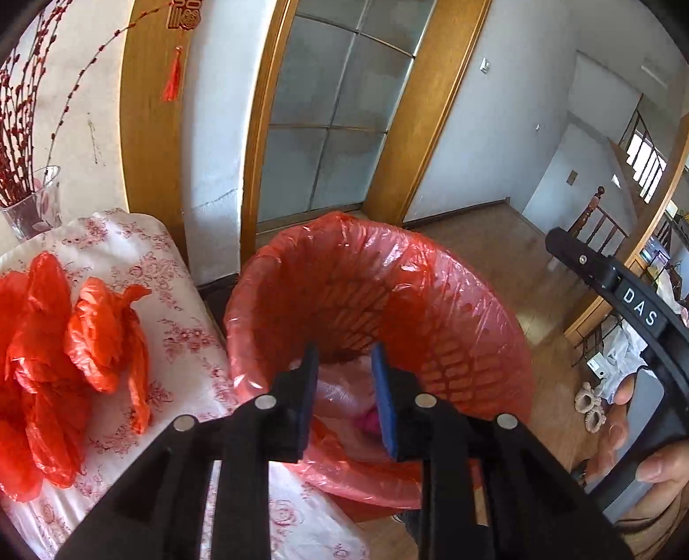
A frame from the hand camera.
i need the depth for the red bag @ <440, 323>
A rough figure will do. Around 33 centimetres
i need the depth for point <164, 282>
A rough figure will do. Around 19 centimetres
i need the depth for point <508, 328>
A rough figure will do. Around 25 centimetres
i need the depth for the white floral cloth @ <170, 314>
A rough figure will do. Around 18 centimetres
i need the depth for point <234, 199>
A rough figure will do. Around 79 centimetres
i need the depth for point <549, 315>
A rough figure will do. Around 171 centimetres
